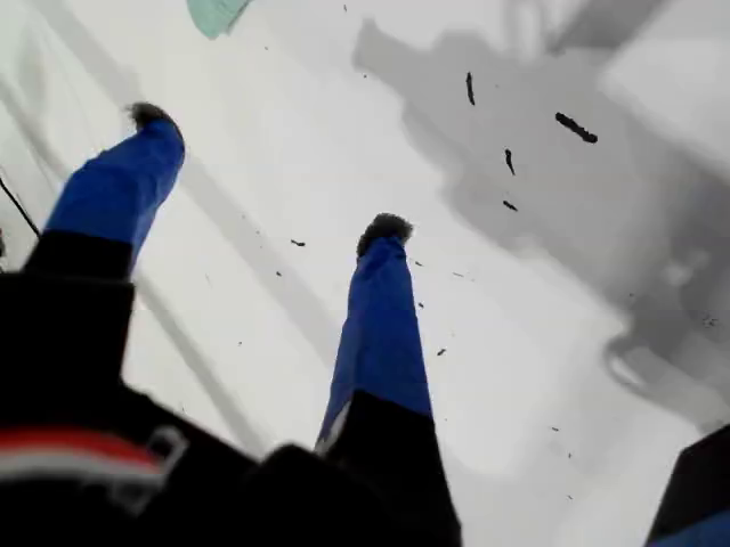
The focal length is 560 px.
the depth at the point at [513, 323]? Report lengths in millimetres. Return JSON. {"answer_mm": 209}
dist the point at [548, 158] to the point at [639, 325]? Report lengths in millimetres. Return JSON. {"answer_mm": 60}
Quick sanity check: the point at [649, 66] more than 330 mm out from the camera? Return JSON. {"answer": false}
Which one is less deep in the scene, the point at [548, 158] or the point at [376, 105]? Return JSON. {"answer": "point at [548, 158]"}
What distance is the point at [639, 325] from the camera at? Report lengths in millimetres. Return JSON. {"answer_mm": 177}
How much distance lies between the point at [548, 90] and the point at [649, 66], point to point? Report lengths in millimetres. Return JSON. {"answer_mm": 27}
